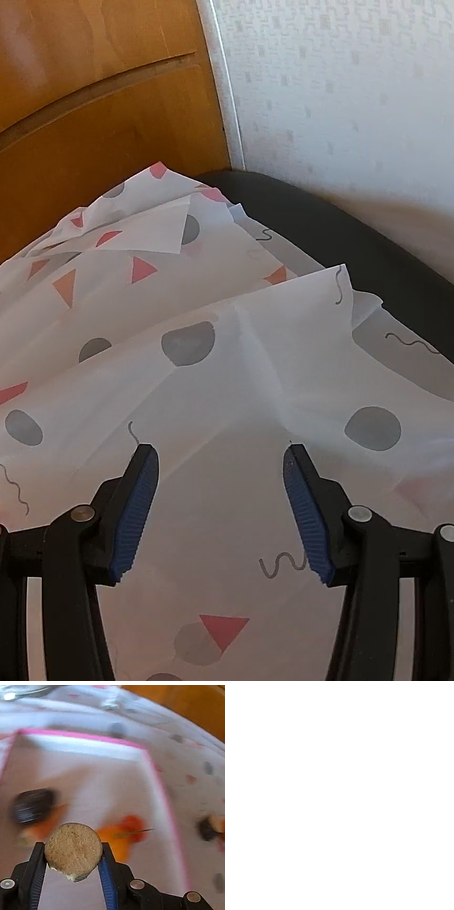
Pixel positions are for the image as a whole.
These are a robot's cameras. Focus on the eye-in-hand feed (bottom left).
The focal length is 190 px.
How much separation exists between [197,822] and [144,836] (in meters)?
0.12

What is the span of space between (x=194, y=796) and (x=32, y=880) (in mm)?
301

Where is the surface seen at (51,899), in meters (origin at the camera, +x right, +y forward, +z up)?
(-0.049, 0.142, -0.089)

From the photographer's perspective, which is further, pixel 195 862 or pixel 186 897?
pixel 195 862

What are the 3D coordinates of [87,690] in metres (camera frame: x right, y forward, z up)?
(-0.050, 0.421, 0.265)

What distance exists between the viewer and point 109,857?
102 millimetres

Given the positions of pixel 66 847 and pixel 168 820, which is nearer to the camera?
pixel 66 847

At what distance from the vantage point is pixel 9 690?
1.009 feet

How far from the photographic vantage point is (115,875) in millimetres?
86

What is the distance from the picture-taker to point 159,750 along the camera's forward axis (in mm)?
351

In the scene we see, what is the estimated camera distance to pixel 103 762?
26.9 centimetres

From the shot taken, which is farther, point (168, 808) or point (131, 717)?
point (131, 717)

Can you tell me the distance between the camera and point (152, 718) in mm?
423

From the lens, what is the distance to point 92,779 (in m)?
0.24

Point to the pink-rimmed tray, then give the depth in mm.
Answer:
[134,788], 258 mm

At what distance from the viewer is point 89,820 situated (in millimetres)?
205

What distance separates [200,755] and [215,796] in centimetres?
9.5

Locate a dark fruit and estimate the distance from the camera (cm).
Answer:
(35, 810), 15.6 cm

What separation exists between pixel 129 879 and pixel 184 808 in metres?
0.23
